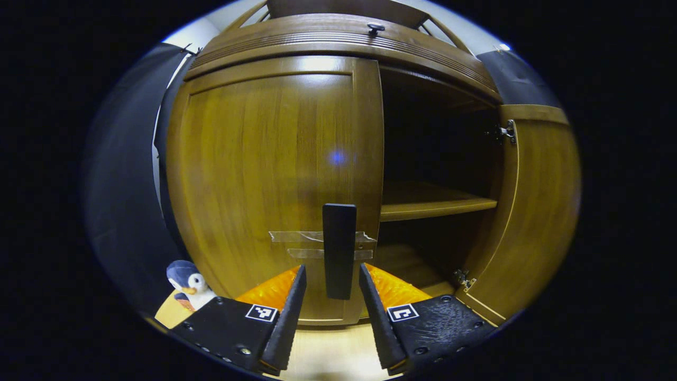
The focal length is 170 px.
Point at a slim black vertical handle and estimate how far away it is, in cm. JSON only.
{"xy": [339, 215], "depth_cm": 14.5}
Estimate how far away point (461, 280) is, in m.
0.27
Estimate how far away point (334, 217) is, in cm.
14.6
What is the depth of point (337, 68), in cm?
13.1
